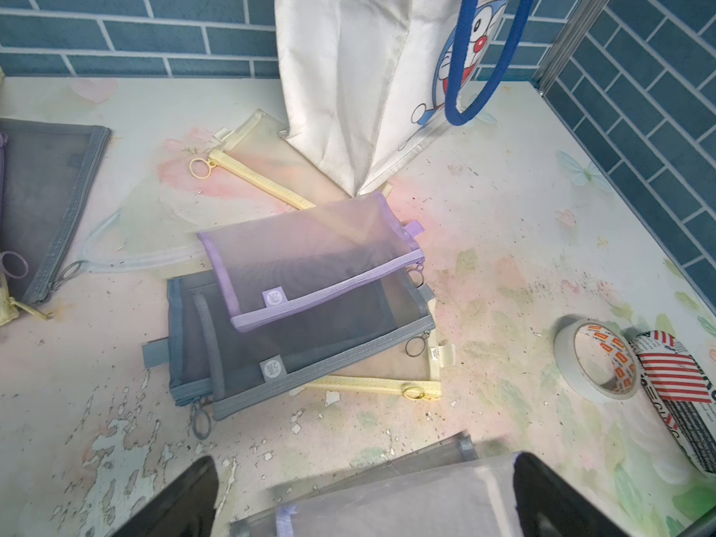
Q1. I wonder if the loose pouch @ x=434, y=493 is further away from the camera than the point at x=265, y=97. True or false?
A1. false

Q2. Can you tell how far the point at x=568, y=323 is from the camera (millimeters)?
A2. That's 389 millimeters.

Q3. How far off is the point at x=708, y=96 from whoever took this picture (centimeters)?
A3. Around 49.4 centimeters.

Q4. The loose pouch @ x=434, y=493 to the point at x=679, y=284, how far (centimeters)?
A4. Roughly 52.3 centimeters.

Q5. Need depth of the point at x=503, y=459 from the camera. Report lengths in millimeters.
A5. Depth: 271 millimeters.

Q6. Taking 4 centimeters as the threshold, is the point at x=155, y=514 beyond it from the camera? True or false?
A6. true

